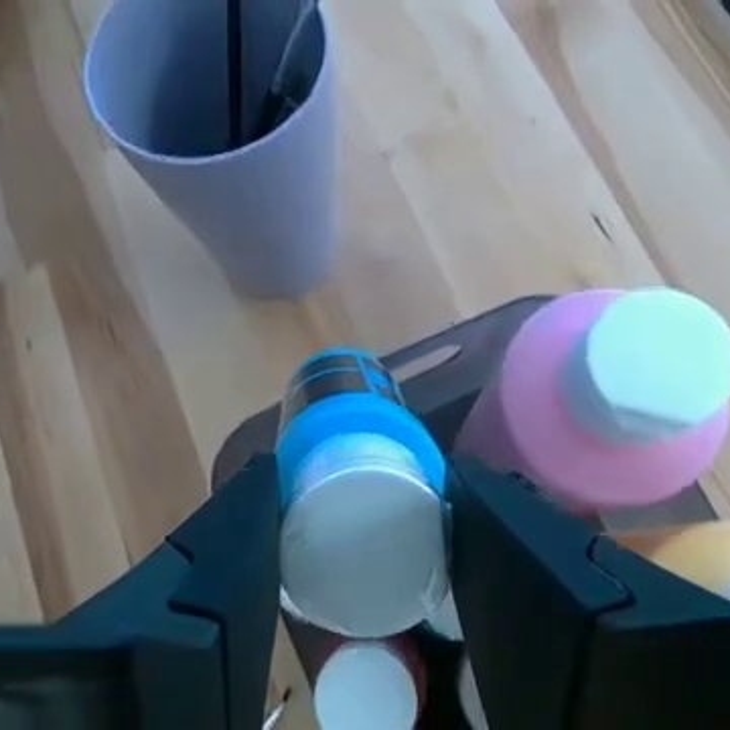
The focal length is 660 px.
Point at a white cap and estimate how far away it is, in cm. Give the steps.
Pixel: (649, 378)
Opposite edges: (598, 317), (703, 422)
Span in pixels = √((703 − 598)² + (422 − 317)²) = 148 px
Physical span ≈ 2.5 cm
Depth = focal length × physical span ÷ span in pixels = 660 × 2.5 ÷ 148 = 11.1 cm
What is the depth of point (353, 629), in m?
0.10
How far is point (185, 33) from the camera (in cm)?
22.4
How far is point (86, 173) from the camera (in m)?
0.34
